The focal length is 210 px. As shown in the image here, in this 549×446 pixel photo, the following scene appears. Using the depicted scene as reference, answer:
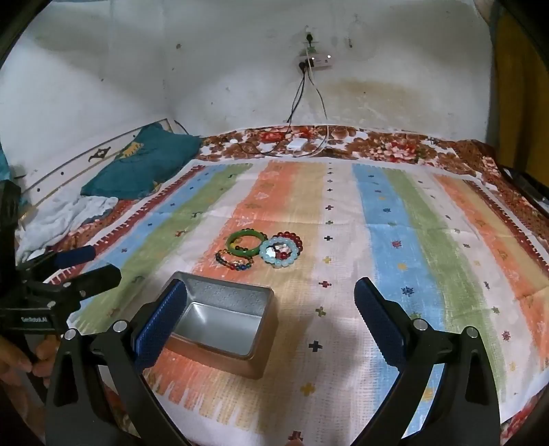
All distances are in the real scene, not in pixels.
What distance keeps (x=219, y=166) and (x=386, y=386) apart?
0.890 metres

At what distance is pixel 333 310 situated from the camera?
26.8 cm

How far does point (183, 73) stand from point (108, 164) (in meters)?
0.763

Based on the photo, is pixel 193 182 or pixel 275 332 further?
pixel 193 182

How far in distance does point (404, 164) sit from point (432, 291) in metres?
0.656

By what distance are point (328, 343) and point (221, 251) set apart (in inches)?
10.27

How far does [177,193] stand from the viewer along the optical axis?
26.68 inches

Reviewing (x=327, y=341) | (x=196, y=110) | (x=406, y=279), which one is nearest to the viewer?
(x=327, y=341)

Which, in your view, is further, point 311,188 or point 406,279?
point 311,188

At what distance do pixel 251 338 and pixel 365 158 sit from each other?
31.70 inches

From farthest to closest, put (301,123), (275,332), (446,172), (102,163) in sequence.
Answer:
(301,123) > (102,163) > (446,172) > (275,332)

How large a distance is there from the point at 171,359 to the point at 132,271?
23.1cm

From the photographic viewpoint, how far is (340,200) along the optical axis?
1.732 feet

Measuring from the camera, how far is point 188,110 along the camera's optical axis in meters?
1.159

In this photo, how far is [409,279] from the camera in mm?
292

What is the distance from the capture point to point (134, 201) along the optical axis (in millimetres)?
658

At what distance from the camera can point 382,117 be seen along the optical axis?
2.975 feet

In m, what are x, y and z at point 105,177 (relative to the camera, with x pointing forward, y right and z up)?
(0.686, -0.732, 0.207)

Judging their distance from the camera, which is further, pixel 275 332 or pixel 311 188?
pixel 311 188

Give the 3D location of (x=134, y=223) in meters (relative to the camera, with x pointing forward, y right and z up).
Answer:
(0.532, -0.414, 0.004)

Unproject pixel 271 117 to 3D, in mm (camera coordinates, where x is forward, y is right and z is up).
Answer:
(1079, -14, 604)

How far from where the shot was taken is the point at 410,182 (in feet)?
1.952

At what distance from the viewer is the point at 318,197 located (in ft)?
1.817
